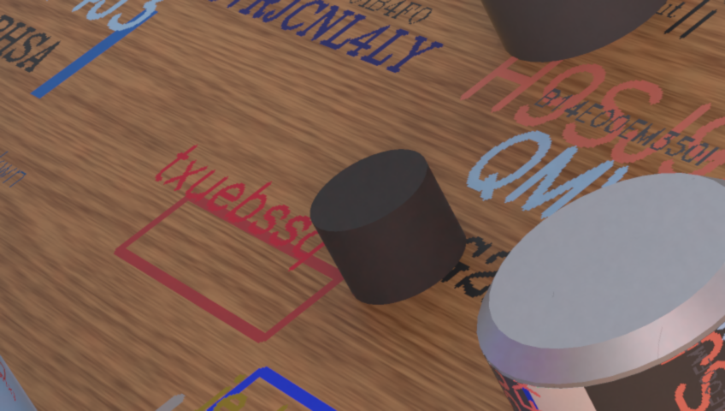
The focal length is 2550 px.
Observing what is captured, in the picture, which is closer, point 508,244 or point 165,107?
point 508,244

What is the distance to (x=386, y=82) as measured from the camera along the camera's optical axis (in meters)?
0.814

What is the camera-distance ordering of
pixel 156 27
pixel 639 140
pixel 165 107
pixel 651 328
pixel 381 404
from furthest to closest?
pixel 156 27 → pixel 165 107 → pixel 639 140 → pixel 381 404 → pixel 651 328

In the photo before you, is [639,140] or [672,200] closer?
[672,200]

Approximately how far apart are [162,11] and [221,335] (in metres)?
0.235

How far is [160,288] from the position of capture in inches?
30.37

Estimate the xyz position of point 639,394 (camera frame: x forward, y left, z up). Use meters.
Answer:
(0.406, -0.044, -0.030)

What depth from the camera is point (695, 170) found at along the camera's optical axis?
0.692 meters

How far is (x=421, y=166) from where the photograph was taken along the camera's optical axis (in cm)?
70.4

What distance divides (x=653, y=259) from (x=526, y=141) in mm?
328

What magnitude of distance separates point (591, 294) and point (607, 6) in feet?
1.166

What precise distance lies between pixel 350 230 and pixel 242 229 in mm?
91

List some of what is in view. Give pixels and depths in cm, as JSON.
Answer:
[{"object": "cylinder", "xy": [388, 227], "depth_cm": 69.3}]

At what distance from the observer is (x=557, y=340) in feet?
1.351

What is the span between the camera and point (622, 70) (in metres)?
0.753

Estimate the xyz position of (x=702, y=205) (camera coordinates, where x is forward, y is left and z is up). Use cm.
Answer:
(42.5, -5.7, 0.0)

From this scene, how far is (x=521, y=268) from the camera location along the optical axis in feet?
1.422

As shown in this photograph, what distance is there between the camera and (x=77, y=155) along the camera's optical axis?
2.862 ft
